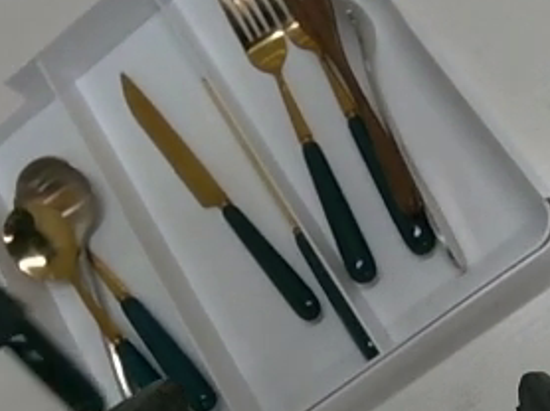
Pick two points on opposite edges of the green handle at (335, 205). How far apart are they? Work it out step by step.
True size ≈ 8.3 cm
Endpoints: (308, 141), (367, 282)
Apparent size = √((367 − 308)² + (282 − 141)²) = 153 px
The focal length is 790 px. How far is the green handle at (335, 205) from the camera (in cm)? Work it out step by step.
Depth = focal length × true size ÷ apparent size = 790 × 8.3 ÷ 153 = 42.9 cm
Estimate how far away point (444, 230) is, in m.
0.395
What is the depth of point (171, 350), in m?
0.422
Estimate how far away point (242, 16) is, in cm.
44.0
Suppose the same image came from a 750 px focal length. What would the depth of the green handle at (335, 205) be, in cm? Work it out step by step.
Depth = focal length × true size ÷ apparent size = 750 × 8.3 ÷ 153 = 40.7 cm
